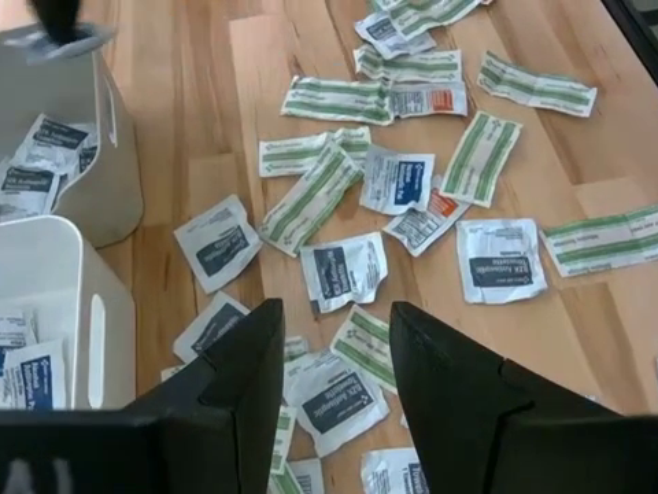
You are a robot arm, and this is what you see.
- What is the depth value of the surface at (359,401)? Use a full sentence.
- The surface at (359,401) appears at a camera distance of 25.6 cm.
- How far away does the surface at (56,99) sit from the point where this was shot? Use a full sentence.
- The z-distance from the camera to the surface at (56,99) is 31.9 cm.
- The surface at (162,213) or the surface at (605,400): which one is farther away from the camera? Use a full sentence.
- Measured from the camera, the farther of the surface at (162,213) and the surface at (605,400) is the surface at (162,213).
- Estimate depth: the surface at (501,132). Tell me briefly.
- The surface at (501,132) is at a depth of 33.1 cm.
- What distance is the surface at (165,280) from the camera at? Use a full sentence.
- The distance between the lens and the surface at (165,280) is 29.1 cm.
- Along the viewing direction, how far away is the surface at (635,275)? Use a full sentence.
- The surface at (635,275) lies at roughly 28.5 cm from the camera.
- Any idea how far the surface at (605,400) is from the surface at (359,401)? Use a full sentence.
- A string stretched from the surface at (605,400) to the surface at (359,401) would measure 13.7 cm.
